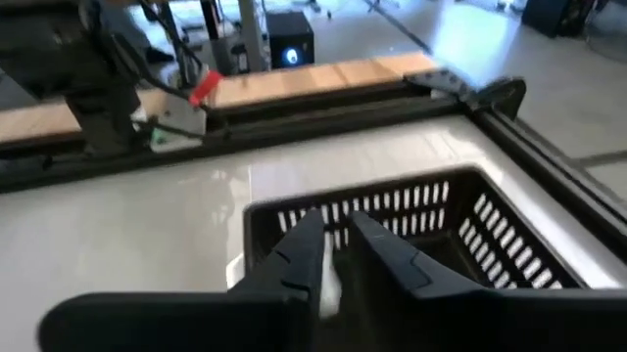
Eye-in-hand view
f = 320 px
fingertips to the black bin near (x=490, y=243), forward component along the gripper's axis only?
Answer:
Estimated 7.3 centimetres.
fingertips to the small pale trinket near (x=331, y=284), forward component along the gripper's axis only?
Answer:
Estimated 7.3 centimetres.
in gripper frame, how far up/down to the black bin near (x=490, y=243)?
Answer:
Move the gripper 5.3 centimetres down.
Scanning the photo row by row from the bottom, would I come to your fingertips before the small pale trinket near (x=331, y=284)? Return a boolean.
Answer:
False.
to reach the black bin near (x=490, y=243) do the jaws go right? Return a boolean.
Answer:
True
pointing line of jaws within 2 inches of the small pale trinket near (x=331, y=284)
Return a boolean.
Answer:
False
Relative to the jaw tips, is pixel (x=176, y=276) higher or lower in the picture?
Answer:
In the picture, pixel (x=176, y=276) appears lower than the jaw tips.
